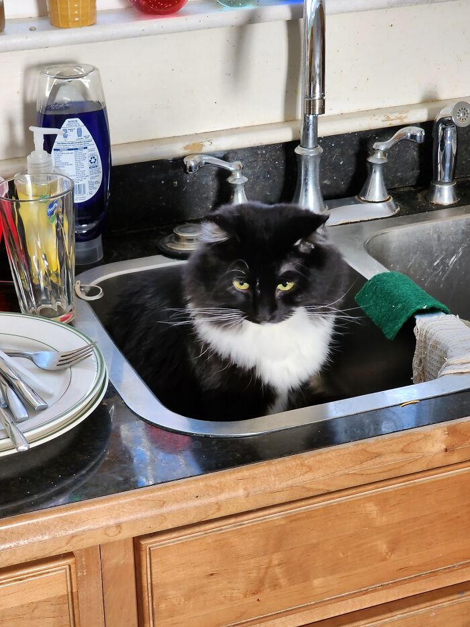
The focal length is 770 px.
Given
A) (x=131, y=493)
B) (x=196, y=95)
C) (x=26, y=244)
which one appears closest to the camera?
(x=131, y=493)

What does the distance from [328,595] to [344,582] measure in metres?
0.02

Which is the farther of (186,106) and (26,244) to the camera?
(186,106)

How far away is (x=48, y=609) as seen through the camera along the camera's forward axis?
76cm

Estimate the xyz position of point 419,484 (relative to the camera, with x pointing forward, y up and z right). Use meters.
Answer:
(0.86, -0.19, 0.20)

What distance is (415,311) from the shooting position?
1081mm

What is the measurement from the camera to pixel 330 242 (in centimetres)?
111

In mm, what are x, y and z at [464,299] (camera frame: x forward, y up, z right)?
(1439, 26, 429)

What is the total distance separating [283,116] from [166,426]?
76 centimetres

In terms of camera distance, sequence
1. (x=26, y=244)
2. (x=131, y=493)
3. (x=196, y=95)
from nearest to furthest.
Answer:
(x=131, y=493)
(x=26, y=244)
(x=196, y=95)

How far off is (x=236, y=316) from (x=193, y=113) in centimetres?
48

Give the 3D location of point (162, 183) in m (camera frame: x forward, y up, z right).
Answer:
(1.34, 0.23, -0.13)

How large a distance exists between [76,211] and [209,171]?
0.89ft

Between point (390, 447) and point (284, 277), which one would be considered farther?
point (284, 277)

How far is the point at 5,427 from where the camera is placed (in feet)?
2.54

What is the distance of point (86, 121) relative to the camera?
3.83 ft

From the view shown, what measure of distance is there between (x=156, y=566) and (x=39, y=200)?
1.53 feet

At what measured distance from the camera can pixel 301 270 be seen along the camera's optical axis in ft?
3.43

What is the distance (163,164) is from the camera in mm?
1326

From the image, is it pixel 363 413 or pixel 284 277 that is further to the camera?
pixel 284 277

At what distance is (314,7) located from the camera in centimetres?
117

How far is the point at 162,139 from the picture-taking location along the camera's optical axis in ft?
4.42

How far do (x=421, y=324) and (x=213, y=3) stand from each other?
0.63m
